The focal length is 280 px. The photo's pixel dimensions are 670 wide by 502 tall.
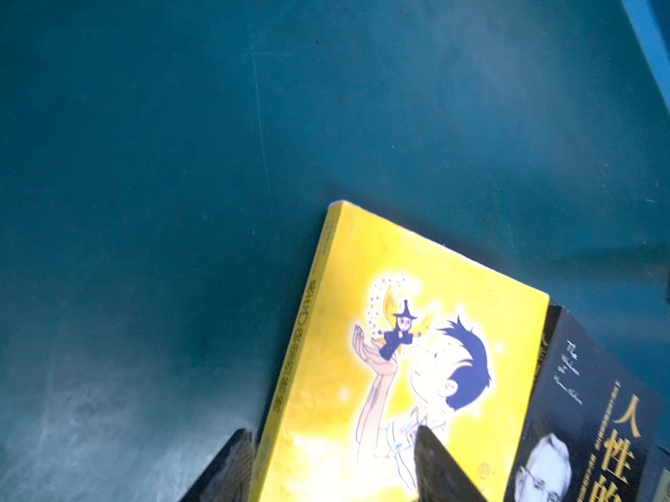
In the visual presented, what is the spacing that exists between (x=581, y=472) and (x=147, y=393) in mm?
290

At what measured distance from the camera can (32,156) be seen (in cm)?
9.9

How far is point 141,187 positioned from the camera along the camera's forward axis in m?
0.11

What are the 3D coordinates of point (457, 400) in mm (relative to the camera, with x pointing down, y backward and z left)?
(81, -160, -71)

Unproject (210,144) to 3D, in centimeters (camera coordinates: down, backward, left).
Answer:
(-4.4, -12.5, 5.5)

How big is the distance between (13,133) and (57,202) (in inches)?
0.97

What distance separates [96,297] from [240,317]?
5.3 centimetres

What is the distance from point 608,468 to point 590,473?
2.4 cm

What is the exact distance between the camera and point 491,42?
205 millimetres

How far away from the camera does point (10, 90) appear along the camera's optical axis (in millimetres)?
98

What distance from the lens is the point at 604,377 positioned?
0.22 m

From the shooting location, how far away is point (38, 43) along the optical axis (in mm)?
102

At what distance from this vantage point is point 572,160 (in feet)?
0.81

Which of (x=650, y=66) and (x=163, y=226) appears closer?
(x=163, y=226)

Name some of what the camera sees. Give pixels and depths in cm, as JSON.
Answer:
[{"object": "matte yellow book", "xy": [415, 348], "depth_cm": 14.9}]

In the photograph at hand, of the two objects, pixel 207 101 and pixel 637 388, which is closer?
pixel 207 101

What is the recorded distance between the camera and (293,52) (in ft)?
0.47

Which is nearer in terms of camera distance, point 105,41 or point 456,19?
point 105,41
